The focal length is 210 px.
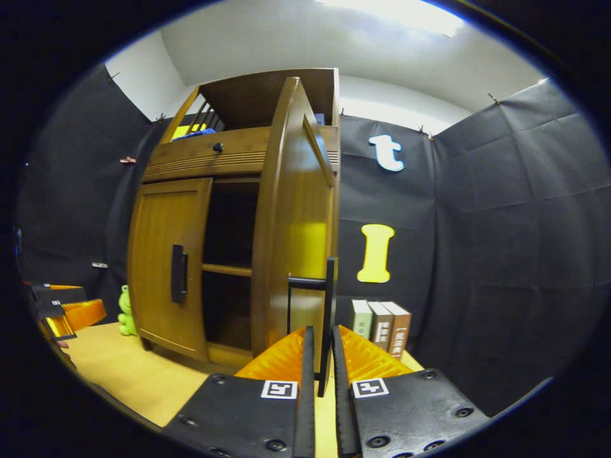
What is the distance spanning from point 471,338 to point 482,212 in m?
0.65

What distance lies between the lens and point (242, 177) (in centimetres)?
44.2

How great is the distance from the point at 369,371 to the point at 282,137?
0.18m

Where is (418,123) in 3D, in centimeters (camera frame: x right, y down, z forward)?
(85.3, -94.0, 119.9)

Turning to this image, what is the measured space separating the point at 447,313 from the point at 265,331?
1043 mm

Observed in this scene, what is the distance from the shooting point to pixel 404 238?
3.238 feet

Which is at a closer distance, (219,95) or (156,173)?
(156,173)

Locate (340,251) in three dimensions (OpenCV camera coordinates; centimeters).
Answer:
(17.6, 12.8, 99.9)

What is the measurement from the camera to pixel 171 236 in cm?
41.8

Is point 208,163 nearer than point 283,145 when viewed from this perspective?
No

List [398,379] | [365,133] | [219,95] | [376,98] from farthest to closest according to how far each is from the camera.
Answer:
[376,98] → [365,133] → [219,95] → [398,379]

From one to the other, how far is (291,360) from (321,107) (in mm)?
1007

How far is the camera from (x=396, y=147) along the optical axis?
3.539 ft

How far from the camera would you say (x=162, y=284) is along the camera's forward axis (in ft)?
1.31

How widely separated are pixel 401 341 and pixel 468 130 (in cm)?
120.6

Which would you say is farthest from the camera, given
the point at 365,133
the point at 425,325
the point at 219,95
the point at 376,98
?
the point at 376,98

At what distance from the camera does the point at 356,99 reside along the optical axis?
141.9 cm

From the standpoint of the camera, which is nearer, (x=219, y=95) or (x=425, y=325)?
(x=219, y=95)

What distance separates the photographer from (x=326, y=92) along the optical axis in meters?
0.68

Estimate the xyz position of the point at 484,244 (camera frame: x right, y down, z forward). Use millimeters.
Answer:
(771, 71, 629)

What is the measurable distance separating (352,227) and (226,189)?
686mm

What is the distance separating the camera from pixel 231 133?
463 mm

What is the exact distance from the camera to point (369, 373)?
67mm
